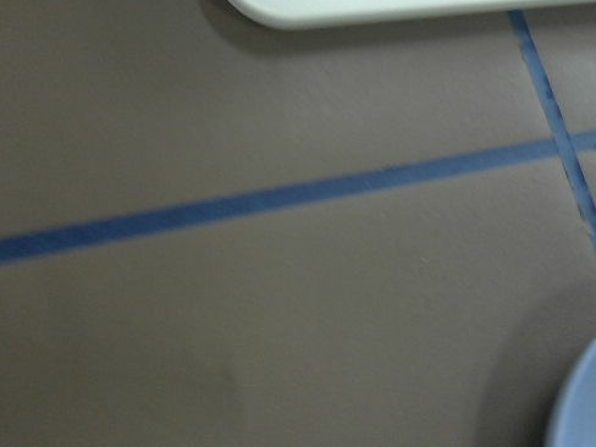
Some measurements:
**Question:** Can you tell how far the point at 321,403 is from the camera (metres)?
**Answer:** about 0.255 m

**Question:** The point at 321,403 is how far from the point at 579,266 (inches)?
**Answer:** about 6.0 in

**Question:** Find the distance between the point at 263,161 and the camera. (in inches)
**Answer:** about 10.8 in

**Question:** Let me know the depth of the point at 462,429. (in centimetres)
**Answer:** about 26.5 cm

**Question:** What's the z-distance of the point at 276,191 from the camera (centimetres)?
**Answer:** about 27.2 cm

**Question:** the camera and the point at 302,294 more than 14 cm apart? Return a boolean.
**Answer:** true

